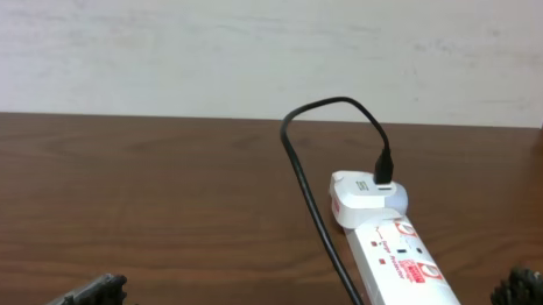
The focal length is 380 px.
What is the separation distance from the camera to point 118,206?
1.322 feet

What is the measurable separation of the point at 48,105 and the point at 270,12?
365mm

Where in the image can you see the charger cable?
(307, 196)

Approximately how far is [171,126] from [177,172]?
0.14m

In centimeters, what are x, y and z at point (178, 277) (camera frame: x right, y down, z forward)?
(-7.7, 10.5, 31.8)

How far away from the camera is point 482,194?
0.45m

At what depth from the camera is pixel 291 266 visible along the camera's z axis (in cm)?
33.2

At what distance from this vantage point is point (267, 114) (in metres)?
0.64

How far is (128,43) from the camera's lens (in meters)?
0.57

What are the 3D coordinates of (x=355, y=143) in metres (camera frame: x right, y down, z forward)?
(0.126, -0.013, 0.555)

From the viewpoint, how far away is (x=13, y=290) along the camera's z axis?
30.3 cm

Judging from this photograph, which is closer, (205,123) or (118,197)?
(118,197)

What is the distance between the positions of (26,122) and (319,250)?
1.546 feet

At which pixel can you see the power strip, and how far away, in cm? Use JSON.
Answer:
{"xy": [401, 268], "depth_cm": 30.0}

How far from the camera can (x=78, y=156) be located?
49.1 centimetres

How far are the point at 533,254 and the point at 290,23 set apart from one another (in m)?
0.43

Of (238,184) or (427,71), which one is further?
(427,71)

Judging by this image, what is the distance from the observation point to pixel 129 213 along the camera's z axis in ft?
1.29

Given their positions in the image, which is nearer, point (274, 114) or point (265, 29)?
point (265, 29)
